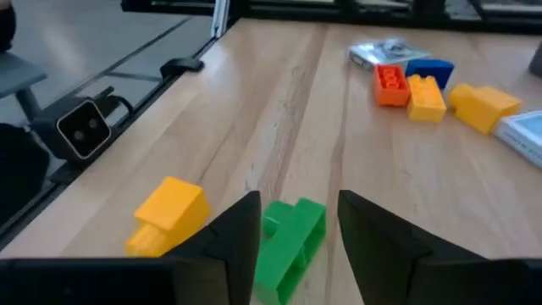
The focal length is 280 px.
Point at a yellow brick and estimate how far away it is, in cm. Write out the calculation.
Pixel: (426, 109)
Edges: (410, 98), (442, 98)
Span in the image = 442 − 410 = 32 px
Physical span ≈ 3.4 cm
Depth = focal length × physical span / span in the image = 280 × 3.4 / 32 = 29.8 cm
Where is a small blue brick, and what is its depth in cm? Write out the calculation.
Pixel: (437, 68)
Edges: (409, 62), (449, 77)
Span in the image = √((449 − 409)² + (77 − 62)²) = 43 px
Physical span ≈ 5.1 cm
Depth = focal length × physical span / span in the image = 280 × 5.1 / 43 = 33.2 cm
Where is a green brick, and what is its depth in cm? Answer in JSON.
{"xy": [292, 224], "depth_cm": 16.9}
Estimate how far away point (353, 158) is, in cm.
25.7
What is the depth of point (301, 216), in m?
0.173
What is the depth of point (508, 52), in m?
0.422
